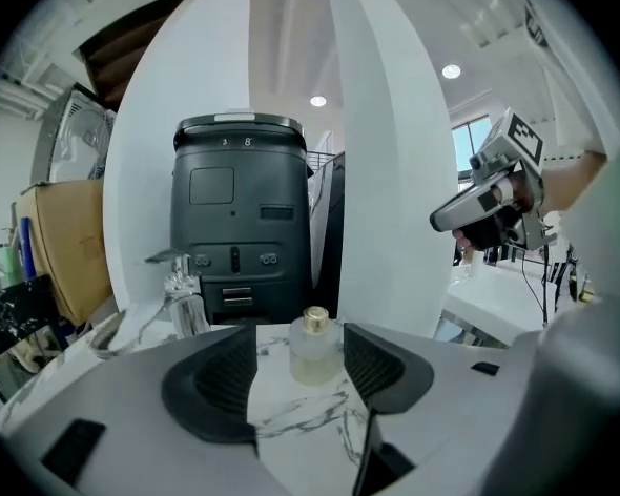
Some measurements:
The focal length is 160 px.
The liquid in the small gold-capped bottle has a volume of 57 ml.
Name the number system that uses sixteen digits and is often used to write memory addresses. Hexadecimal
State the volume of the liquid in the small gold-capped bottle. 57 ml
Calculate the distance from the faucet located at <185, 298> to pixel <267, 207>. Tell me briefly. The distance of the faucet located at <185, 298> from pixel <267, 207> is about 411 mm.
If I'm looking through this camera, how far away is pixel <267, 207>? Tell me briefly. Pixel <267, 207> lies at roughly 501 mm from the camera.
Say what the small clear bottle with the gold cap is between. The small bottle is between the two dark jaws of the gripper.
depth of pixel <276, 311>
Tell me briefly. From where the picture was taken, pixel <276, 311> is about 561 mm away.
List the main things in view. There is a small bottle with a gold cap, a gripper with dark jaws, a large dark grey case, a cardboard box, a shiny metallic object and another handheld device on the right.
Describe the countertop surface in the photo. White marble-patterned with grey veins
